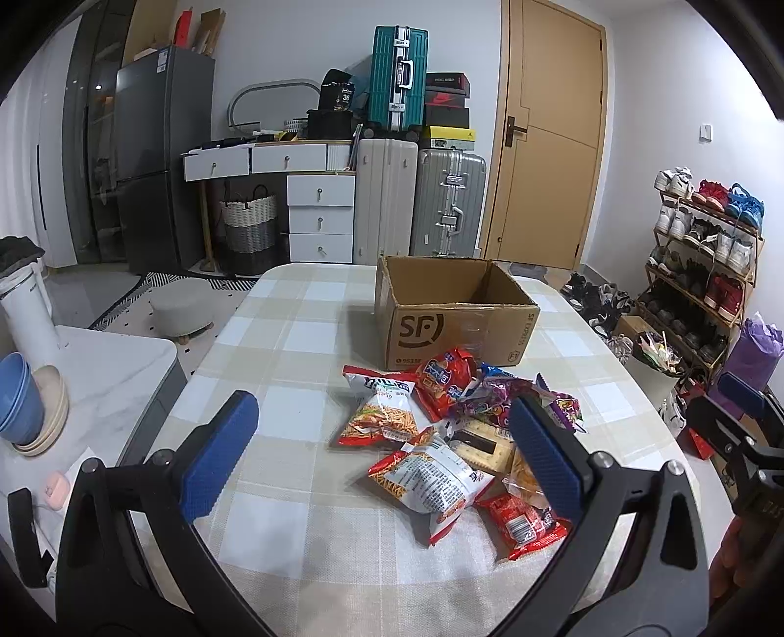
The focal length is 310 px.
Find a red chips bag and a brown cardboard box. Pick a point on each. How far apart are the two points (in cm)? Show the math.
Red chips bag: at (447, 375), depth: about 35.2 cm
Brown cardboard box: at (434, 306), depth: about 37.0 cm
Difference in the image plane: about 8.3 cm
Depth difference = 37.0 - 35.2 = 1.8 cm
Distance = sqrt(difference in the image plane^2 + depth difference^2) = sqrt(8.3^2 + 1.8^2) = 8.5 cm
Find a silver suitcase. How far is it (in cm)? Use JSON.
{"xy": [450, 178], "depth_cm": 137.3}
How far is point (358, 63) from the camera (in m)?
1.394
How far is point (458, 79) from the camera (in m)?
1.267
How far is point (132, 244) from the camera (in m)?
1.426
